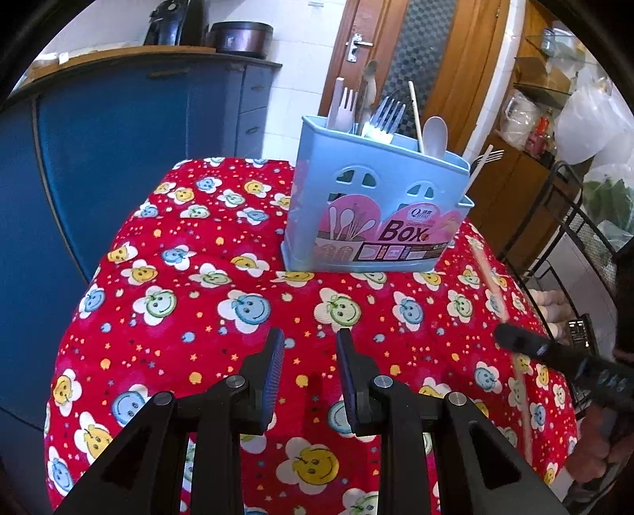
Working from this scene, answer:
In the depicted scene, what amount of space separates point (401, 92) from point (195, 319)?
55.35 inches

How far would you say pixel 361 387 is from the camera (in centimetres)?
7.7

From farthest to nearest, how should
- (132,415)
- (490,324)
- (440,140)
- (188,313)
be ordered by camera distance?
(490,324)
(440,140)
(188,313)
(132,415)

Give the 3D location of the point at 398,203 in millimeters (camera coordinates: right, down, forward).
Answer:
(71, -56, 188)

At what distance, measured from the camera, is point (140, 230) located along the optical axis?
0.235 m

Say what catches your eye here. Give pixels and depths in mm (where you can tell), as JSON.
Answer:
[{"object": "light blue utensil box", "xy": [376, 206], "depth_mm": 185}, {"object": "black wire rack", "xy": [582, 246]}, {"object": "fork", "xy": [489, 157], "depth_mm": 213}, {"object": "wooden door", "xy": [415, 60]}, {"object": "blurred chopstick", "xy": [491, 285], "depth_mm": 270}, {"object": "red smiley-flower cloth", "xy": [190, 285], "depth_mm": 189}]

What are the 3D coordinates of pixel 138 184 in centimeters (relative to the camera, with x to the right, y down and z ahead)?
(-43.9, -21.9, 47.4)

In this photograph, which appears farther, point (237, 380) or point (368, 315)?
point (368, 315)

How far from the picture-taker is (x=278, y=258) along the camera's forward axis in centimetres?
25.3

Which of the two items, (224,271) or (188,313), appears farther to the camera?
(224,271)

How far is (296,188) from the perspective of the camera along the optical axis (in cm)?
20.0

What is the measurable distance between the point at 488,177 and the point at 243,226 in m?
1.210

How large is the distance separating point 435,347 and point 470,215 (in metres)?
1.152

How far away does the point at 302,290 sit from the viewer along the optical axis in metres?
0.202

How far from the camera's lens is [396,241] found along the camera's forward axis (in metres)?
0.221

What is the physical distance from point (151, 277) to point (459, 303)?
320 millimetres

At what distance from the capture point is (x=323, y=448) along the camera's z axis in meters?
0.126

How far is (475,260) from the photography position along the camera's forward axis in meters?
0.330
